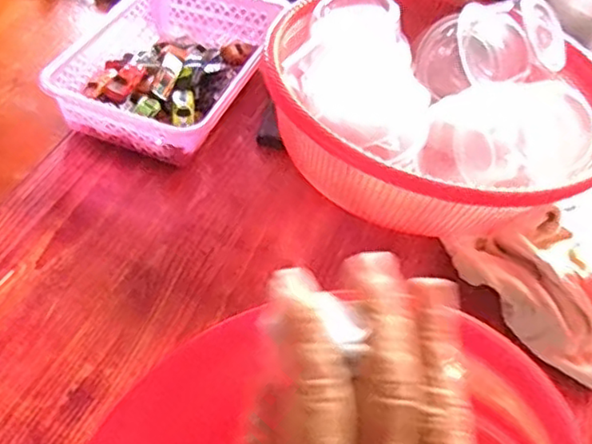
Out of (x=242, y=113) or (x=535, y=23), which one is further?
(x=242, y=113)

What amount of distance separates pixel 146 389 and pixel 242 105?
587 millimetres

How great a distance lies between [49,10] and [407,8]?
532mm

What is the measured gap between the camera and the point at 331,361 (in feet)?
0.74

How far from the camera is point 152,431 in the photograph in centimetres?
24.4

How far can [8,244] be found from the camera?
0.59 m

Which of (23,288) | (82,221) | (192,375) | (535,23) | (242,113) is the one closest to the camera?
(192,375)

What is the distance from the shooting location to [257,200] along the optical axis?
0.69m

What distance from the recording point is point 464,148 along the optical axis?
0.66 meters

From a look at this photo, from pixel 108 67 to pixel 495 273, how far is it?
508mm

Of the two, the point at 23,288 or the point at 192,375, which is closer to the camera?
the point at 192,375

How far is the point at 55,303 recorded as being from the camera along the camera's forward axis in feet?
1.81

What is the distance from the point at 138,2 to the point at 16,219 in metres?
0.37

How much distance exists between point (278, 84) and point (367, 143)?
0.334 ft

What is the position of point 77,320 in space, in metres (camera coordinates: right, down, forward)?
(-0.202, 0.093, 0.546)

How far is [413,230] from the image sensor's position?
673 mm

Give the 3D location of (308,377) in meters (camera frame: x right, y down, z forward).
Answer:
(0.003, 0.055, 0.221)

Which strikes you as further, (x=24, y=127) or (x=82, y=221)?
(x=24, y=127)

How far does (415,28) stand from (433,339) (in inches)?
23.58

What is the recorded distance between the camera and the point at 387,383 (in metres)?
0.23

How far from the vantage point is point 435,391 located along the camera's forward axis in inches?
9.50

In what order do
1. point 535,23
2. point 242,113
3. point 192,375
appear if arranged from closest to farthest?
point 192,375, point 535,23, point 242,113

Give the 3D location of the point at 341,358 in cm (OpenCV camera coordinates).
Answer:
(1.5, 4.9, 22.9)
